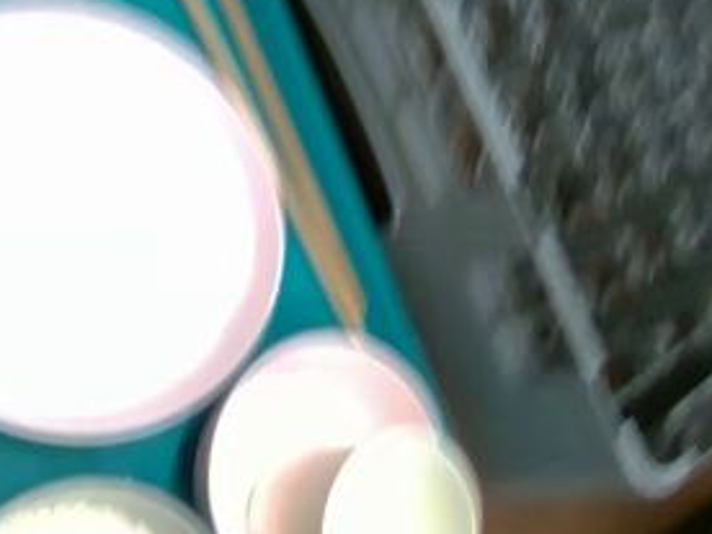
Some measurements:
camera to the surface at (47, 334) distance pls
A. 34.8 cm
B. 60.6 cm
A
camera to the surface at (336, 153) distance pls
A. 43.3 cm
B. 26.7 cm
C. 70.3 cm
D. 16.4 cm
A
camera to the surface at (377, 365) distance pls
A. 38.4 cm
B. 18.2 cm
A
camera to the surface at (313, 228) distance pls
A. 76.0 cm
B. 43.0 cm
B
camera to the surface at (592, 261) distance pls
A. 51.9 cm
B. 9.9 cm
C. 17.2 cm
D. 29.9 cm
A
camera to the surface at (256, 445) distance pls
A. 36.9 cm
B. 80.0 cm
A
